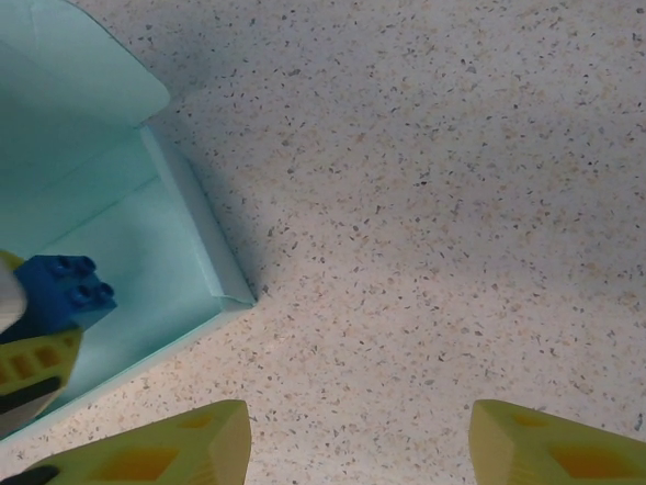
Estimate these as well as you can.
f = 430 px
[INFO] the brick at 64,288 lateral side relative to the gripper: Left
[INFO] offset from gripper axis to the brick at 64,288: Left 0.130 m, then down 0.022 m
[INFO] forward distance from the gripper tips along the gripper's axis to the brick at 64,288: 0.095 m
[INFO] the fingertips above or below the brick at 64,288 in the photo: Below
